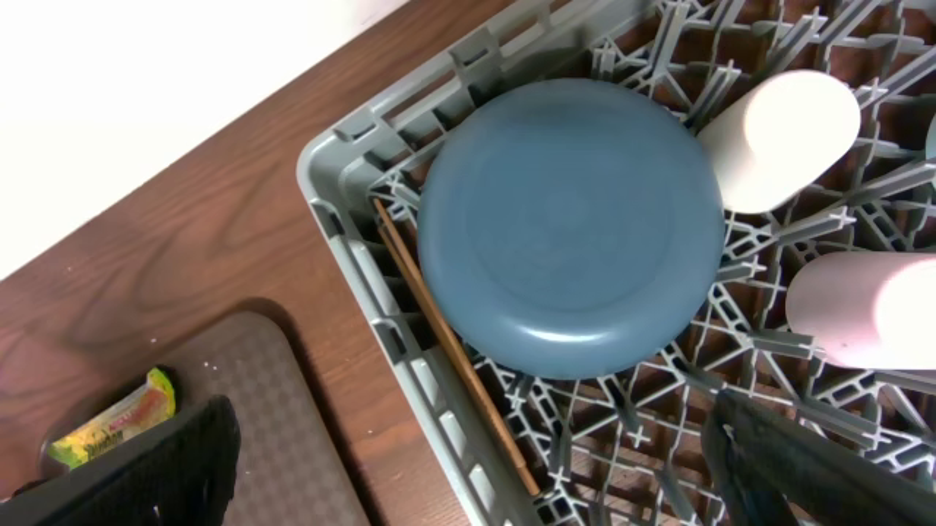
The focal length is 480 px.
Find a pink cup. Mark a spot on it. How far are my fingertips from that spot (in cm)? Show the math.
Where the fingertips would meet: at (462, 435), depth ≈ 9.5 cm
Pink cup: at (863, 292), depth ≈ 25.0 cm
Ahead = object depth - fingertip depth = 25.0 - 9.5 = 15.5 cm
Right of the fingertips ≈ 21.3 cm
Down from the fingertips ≈ -1.8 cm
Straight-line distance = √(ahead² + right² + down²) = √(15.5² + 21.3² + (-1.8)²) = 26.4 cm
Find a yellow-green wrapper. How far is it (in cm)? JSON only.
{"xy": [144, 409], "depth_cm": 44.3}
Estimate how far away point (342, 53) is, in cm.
44.4
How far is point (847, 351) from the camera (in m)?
0.271
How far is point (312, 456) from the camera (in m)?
0.408
